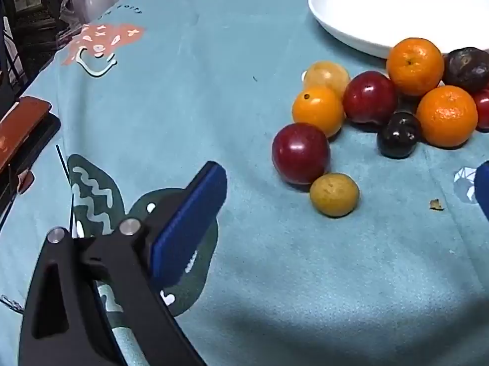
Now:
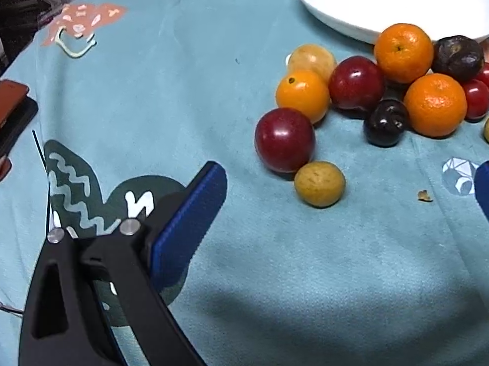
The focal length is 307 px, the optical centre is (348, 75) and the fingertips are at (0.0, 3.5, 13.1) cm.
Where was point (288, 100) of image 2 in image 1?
[303, 115]
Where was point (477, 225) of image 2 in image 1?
[488, 232]
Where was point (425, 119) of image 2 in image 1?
[436, 130]
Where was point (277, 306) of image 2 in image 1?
[291, 311]
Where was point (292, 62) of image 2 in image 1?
[307, 78]
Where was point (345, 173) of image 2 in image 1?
[359, 184]
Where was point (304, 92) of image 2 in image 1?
[319, 107]
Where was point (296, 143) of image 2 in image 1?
[311, 156]
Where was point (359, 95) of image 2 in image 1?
[373, 109]
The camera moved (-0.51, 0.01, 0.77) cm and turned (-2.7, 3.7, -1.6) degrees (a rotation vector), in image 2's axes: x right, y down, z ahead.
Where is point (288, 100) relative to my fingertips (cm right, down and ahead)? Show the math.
Match in image 1: (303, 115)
Lens distortion: small
Without the rotation = (303, 115) rotated by (2.7, -3.7, 1.6) degrees = (282, 99)
Disparity in x = 282 - 288 = -6 px, too small to triangulate
Estimated depth ~ 19.7 cm
Right of the camera = (x - centre x) * depth / focal length = (288 - 348) * 19.7 / 307 = -3.9 cm
Down from the camera = (y - centre y) * depth / focal length = (100 - 75) * 19.7 / 307 = 1.6 cm
From the fingertips = (right, down, depth) - fingertips = (-3.9, 1.6, 19.7) - (0.0, 3.5, 13.1) = (-3.9, -1.9, 6.6) cm
Is that point where the fingertips would close? no
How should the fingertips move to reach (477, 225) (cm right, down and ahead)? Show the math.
Match in image 1: (488, 232)
Lens distortion: too large to triangulate
Estimated depth ~ 15.0 cm
Right of the camera ~ 7.4 cm
Down from the camera ~ 8.7 cm
From the fingertips = (right, down, depth) - fingertips = (7.4, 8.7, 15.0) - (0.0, 3.5, 13.1) = (7.4, 5.2, 1.9) cm
Is that point where the fingertips would close? no
